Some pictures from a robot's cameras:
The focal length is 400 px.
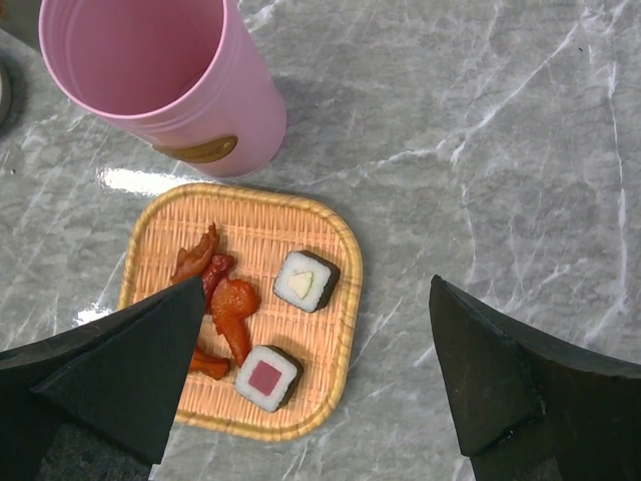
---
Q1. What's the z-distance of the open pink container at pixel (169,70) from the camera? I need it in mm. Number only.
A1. 319

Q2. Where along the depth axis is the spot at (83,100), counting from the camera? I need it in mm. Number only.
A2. 216

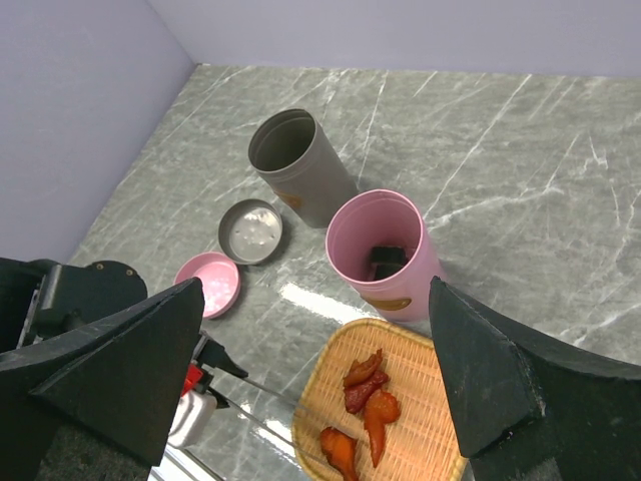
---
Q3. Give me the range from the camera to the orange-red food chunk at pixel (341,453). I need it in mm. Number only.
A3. 435

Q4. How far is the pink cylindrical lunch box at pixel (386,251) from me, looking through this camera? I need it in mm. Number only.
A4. 510

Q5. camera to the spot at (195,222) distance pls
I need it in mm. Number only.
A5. 743

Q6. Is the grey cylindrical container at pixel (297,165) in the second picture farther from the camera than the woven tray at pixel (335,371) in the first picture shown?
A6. yes

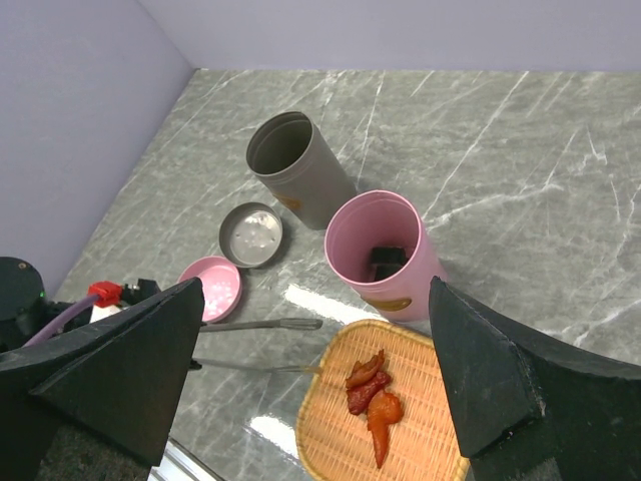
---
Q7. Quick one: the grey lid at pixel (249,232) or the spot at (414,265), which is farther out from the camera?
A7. grey lid at pixel (249,232)

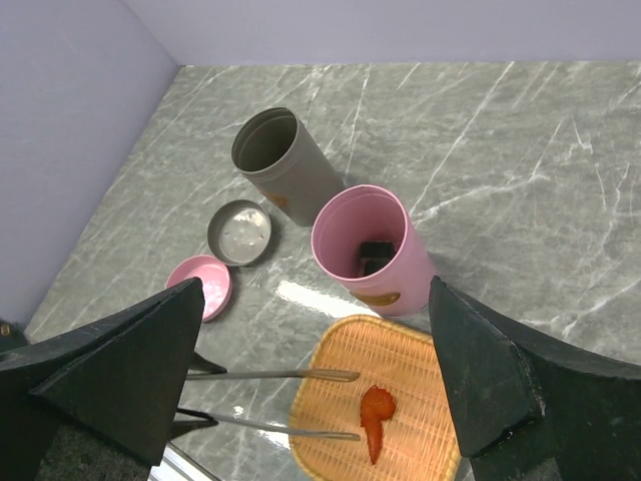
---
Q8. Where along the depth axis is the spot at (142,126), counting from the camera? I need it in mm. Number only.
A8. 966

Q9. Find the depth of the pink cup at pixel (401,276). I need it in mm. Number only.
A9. 402

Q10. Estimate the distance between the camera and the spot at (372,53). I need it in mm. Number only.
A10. 703

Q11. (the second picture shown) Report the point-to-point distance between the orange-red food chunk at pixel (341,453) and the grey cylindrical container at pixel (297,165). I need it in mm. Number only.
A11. 339

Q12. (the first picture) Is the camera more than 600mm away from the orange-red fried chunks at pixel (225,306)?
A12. no

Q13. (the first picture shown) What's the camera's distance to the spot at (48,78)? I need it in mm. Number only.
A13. 375

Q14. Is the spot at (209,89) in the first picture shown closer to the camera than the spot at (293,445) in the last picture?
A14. yes

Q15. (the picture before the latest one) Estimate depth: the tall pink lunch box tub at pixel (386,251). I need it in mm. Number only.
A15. 511

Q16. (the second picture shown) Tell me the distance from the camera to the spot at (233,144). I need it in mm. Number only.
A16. 800

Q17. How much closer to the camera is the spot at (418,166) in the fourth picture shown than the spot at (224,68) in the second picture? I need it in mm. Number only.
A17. 353

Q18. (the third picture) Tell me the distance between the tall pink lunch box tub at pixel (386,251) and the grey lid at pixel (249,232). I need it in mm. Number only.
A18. 258

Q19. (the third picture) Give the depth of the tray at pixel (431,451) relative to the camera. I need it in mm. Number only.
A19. 424

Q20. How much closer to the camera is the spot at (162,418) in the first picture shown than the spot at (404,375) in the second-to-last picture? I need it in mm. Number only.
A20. 355

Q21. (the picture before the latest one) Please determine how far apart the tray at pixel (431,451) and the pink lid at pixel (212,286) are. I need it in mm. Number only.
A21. 411

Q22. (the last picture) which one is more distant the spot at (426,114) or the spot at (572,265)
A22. spot at (426,114)

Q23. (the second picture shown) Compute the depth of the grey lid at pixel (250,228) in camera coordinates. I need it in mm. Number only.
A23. 662

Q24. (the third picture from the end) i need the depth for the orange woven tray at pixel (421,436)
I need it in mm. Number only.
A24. 435

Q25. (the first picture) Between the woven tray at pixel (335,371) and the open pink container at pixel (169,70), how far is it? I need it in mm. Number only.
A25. 278

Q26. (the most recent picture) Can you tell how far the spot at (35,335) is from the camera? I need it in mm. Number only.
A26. 789

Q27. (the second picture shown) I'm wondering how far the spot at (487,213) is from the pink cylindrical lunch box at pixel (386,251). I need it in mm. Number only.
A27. 149

